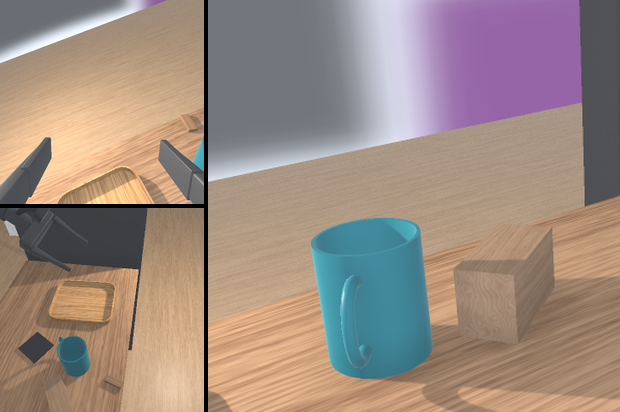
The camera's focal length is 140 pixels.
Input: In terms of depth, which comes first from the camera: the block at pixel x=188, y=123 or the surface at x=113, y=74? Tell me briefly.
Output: The block at pixel x=188, y=123 sits closer.
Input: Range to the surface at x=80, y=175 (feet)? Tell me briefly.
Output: About 1.3 ft.
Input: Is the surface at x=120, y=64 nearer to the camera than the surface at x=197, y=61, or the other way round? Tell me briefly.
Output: The surface at x=197, y=61 is nearer.
